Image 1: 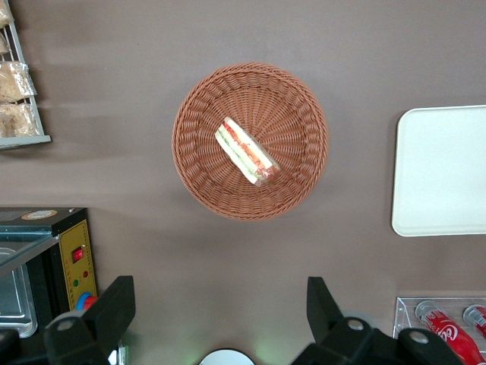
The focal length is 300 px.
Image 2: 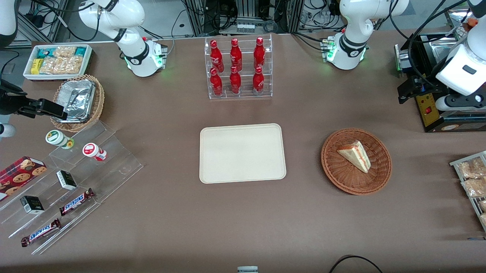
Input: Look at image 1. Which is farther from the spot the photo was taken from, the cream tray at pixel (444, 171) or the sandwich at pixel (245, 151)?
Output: cream tray
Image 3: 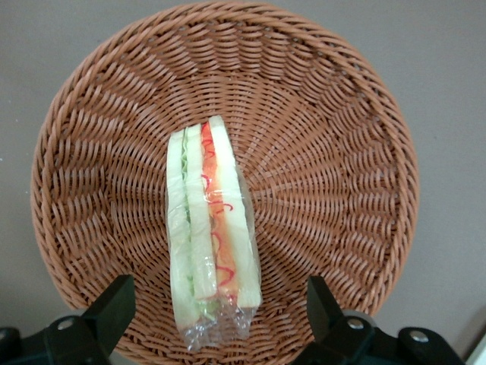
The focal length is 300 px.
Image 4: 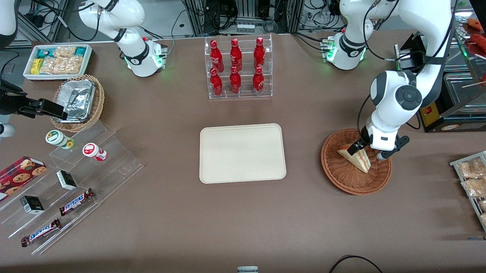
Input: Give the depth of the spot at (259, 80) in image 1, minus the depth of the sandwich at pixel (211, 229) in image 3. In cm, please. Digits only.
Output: 36.8
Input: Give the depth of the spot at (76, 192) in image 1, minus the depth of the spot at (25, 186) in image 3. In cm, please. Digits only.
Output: 37.5
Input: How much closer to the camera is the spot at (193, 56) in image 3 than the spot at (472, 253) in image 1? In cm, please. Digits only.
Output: 40.4
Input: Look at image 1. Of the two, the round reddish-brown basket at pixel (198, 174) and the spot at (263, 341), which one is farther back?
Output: spot at (263, 341)
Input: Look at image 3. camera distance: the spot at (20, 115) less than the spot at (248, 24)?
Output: Nope
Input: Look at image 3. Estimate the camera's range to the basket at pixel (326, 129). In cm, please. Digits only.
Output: 25.9
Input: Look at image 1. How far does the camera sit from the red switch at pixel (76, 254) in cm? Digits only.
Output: 61.1
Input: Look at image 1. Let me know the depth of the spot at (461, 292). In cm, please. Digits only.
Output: 65.9
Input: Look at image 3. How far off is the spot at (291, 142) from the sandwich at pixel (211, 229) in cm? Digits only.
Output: 11.9
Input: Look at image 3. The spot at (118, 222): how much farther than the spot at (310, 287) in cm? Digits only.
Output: 12.9
